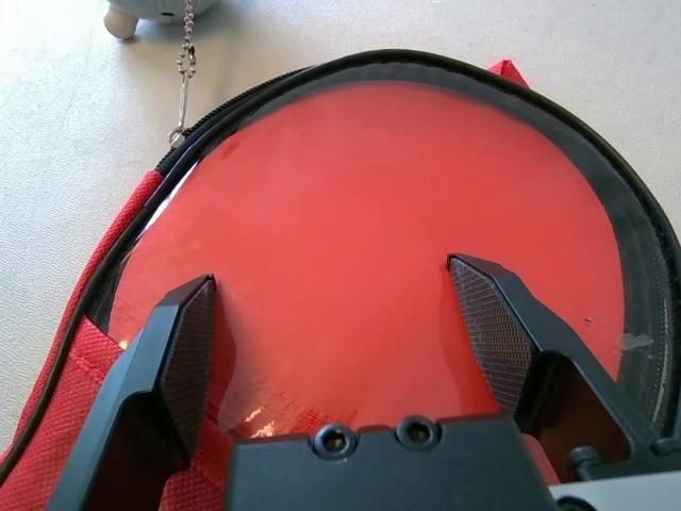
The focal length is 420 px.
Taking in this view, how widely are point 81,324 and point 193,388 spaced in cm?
4.4

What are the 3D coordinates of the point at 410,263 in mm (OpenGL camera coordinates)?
(23, -3, -126)

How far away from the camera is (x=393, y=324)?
0.118 meters

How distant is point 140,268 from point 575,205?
0.138m

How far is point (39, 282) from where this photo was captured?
0.471ft

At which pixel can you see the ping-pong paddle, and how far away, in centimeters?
[383,267], 12.5 centimeters

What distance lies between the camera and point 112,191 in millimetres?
159

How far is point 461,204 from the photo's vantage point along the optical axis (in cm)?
13.5

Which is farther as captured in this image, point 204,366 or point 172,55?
point 172,55

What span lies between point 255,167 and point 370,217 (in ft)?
0.135

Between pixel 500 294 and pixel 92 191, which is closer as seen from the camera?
pixel 500 294

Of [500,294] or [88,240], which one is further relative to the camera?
[88,240]

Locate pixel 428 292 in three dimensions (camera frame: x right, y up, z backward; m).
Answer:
(0.027, -0.011, -0.122)

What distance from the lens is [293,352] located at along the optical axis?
114 mm

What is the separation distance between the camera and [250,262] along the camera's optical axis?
4.86 inches

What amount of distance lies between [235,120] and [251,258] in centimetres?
5.4

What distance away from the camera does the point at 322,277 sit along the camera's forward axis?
0.123 meters

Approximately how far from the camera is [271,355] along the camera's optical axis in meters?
0.113
